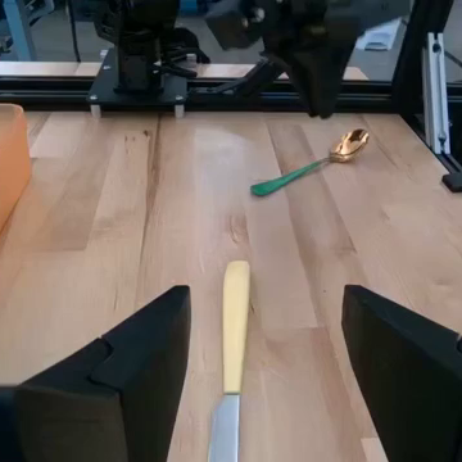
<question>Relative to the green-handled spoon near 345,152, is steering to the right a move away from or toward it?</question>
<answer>toward</answer>
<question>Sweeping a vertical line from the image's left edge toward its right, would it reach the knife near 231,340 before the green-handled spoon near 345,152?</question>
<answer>yes</answer>
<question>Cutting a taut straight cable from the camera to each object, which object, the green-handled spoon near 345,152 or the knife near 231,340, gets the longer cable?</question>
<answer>the green-handled spoon</answer>
